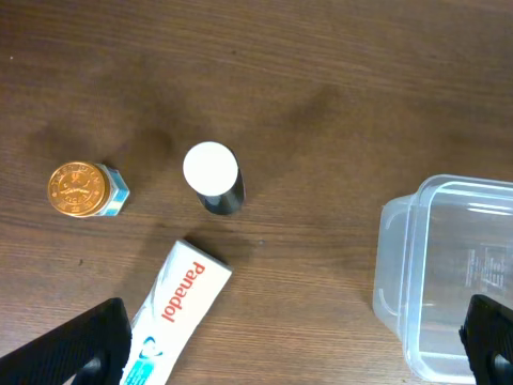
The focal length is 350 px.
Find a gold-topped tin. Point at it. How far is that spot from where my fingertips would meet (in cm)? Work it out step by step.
Where the fingertips would meet: at (297, 316), depth ≈ 9.5 cm
Gold-topped tin: at (79, 188), depth ≈ 24.2 cm
Forward = object depth − fingertip depth = 24.2 − 9.5 = 14.7 cm
Right of the fingertips ≈ -15.4 cm
Down from the fingertips ≈ -3.7 cm
Straight-line distance = √(forward² + right² + down²) = √(14.7² + (-15.4)² + (-3.7)²) = 21.6 cm
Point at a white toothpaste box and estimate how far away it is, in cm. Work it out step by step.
Pixel: (193, 276)
Edge pixels: (141, 306), (190, 335)
Apparent size = √((190 − 141)² + (335 − 306)²) = 57 px
Real size ≈ 4.3 cm
Distance = focal length × real size ÷ apparent size = 350 × 4.3 ÷ 57 = 26.4 cm
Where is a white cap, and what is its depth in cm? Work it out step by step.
Pixel: (210, 164)
Edge pixels: (191, 148), (230, 188)
Apparent size = √((230 − 191)² + (188 − 148)²) = 56 px
Real size ≈ 3.1 cm
Distance = focal length × real size ÷ apparent size = 350 × 3.1 ÷ 56 = 19.4 cm
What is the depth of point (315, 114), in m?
0.322
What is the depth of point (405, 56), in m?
0.339
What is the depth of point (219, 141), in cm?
30.8
